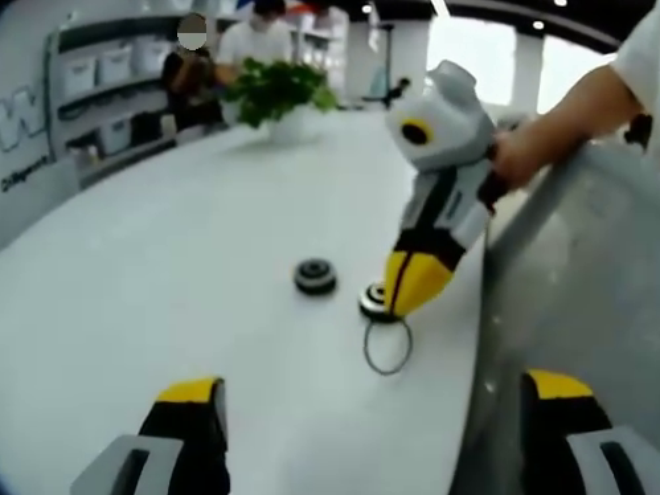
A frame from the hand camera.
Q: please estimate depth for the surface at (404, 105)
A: The distance from the camera to the surface at (404, 105) comes out to 18.8 cm.
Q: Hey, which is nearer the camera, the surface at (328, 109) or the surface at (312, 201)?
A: Of the surface at (328, 109) and the surface at (312, 201), nearest the camera position is the surface at (312, 201).
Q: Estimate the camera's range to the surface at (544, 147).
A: The camera depth at the surface at (544, 147) is 21.0 cm.
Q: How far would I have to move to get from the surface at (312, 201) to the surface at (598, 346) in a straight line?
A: A string stretched from the surface at (312, 201) to the surface at (598, 346) would measure 43.0 cm.
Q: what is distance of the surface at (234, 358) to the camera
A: Along the camera's viewing axis, the surface at (234, 358) is 21.2 cm out.
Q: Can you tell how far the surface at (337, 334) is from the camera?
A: From where the picture was taken, the surface at (337, 334) is about 23.2 cm away.
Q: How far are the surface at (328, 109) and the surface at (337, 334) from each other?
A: The direct distance between the surface at (328, 109) and the surface at (337, 334) works out to 81.9 cm.
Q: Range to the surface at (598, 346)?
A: The estimated depth of the surface at (598, 346) from the camera is 11.2 cm.
